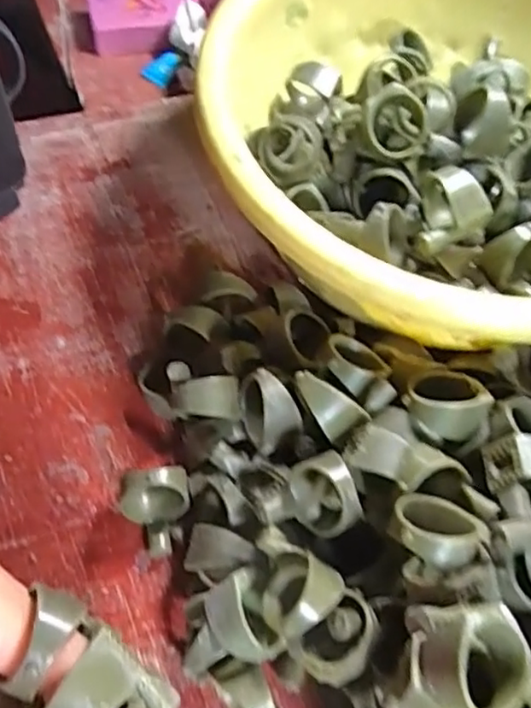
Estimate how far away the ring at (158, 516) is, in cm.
23.3
